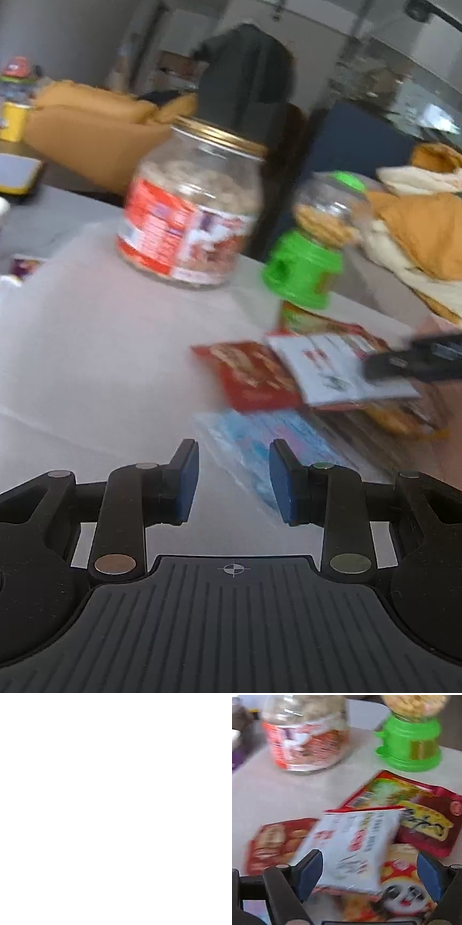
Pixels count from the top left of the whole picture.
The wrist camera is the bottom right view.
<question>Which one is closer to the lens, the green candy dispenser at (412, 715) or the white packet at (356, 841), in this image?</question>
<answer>the white packet</answer>
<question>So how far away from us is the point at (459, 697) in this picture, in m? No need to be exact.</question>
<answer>roughly 1.70 metres</answer>
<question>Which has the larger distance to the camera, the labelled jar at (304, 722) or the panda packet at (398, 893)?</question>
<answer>the labelled jar</answer>
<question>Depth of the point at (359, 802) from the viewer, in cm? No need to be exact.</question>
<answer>roughly 27 centimetres</answer>
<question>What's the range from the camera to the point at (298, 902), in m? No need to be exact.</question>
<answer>roughly 0.07 metres</answer>
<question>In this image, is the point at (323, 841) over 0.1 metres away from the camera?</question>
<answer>yes</answer>
